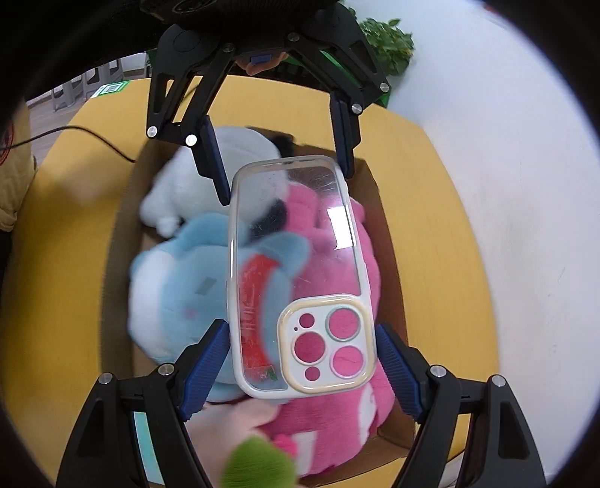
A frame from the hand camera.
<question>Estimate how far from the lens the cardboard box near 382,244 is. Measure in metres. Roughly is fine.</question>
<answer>0.31 metres.</answer>
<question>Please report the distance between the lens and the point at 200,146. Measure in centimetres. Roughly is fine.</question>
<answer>10 centimetres.</answer>
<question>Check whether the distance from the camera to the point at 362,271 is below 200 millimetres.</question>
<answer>Yes.</answer>
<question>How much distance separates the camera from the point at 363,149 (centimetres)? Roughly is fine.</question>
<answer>49 centimetres.</answer>
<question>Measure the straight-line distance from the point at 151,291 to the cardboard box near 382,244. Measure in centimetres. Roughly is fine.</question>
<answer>28 centimetres.</answer>
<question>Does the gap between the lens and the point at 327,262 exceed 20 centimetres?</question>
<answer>No.</answer>
